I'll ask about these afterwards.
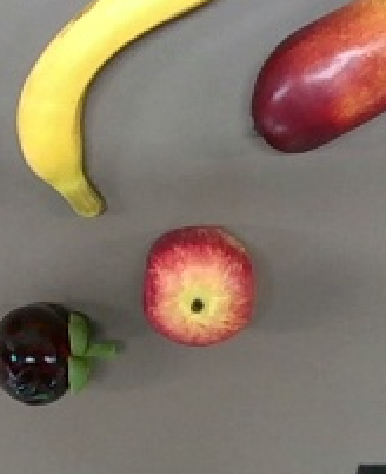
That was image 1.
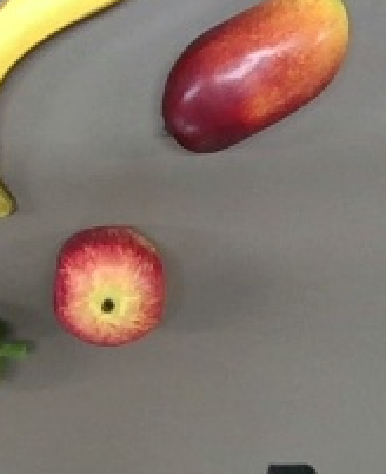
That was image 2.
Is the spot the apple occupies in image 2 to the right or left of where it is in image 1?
left

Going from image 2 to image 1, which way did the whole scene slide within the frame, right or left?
right

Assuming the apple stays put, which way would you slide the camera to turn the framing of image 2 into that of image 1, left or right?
left

